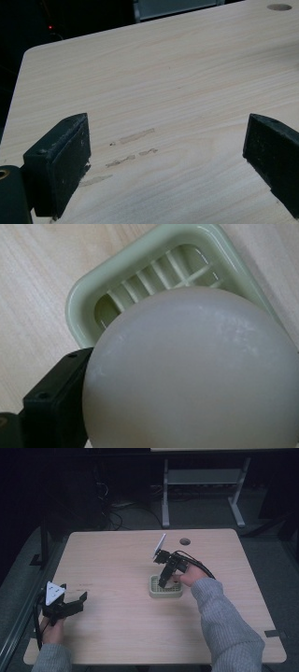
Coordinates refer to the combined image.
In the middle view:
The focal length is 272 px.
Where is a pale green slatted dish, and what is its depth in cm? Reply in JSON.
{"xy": [83, 307], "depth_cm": 13.2}
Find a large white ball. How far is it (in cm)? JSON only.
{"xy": [194, 395], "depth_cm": 7.2}
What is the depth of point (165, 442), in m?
0.074
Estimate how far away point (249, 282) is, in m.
0.118
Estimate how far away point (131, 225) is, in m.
0.150
